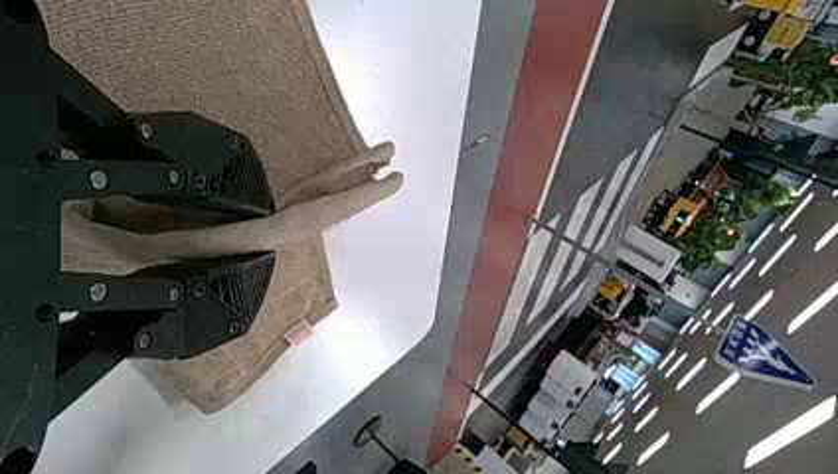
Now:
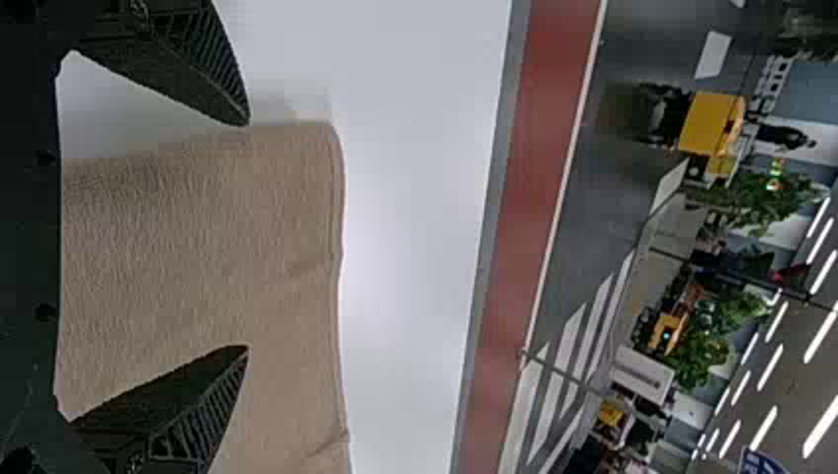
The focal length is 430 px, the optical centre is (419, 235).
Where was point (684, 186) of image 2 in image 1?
[734, 58]
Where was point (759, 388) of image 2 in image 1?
[761, 274]
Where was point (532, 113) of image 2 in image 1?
out of view
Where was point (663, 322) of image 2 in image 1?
[679, 206]
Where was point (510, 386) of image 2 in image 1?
[516, 253]
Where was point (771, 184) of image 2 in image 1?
[835, 59]
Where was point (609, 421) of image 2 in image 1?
[608, 295]
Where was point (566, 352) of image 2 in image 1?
[576, 226]
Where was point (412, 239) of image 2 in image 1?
out of view
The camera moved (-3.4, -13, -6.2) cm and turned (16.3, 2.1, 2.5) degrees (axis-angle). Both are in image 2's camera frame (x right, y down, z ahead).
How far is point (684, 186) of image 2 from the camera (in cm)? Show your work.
In image 1: (734, 58)
Lens distortion: small
Without the rotation = (734, 58) rotated by (-16.3, -2.1, -2.5) degrees = (684, 180)
Disparity in y = 180 - 186 = -6 px, too small to triangulate
Depth: about 768.0 cm
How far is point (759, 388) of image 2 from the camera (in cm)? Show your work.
In image 1: (761, 274)
Lens distortion: small
Without the rotation = (761, 274) rotated by (-16.3, -2.1, -2.5) degrees = (761, 385)
Disparity in y = 385 - 388 = -3 px, too small to triangulate
Depth: about 941.1 cm
